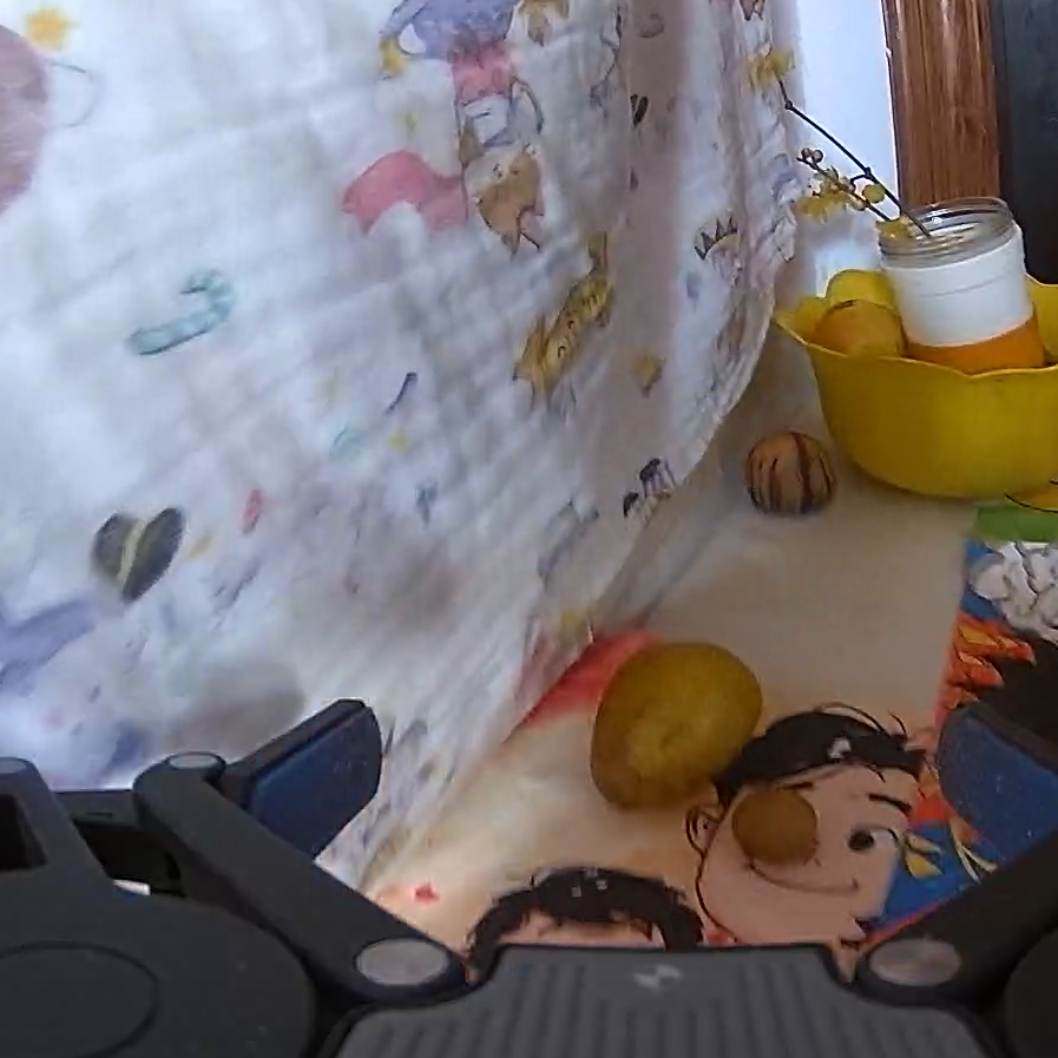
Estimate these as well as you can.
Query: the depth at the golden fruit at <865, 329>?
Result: 48.1 cm
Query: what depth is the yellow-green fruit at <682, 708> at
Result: 29.7 cm
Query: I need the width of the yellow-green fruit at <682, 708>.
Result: 6.8 cm
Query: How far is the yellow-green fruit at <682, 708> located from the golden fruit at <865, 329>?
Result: 27.1 cm
